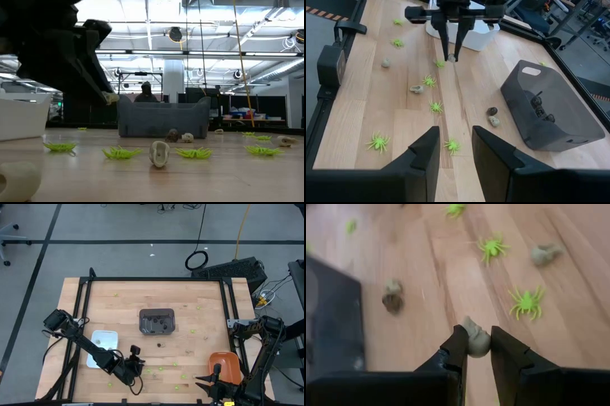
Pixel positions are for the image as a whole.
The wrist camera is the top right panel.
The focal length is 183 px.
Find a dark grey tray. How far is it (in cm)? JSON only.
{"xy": [551, 112], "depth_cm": 45.6}
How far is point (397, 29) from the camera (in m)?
0.458
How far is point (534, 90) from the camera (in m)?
0.500
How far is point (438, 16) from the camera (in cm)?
33.5
